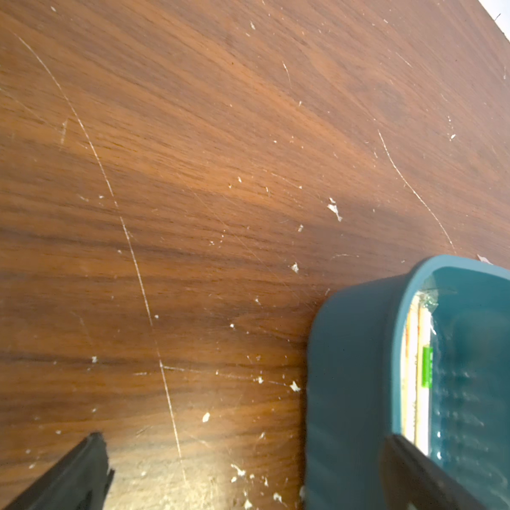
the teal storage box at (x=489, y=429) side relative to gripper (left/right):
right
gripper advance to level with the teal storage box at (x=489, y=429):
7 cm
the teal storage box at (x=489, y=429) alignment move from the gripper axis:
17 cm to the right; 9 cm down
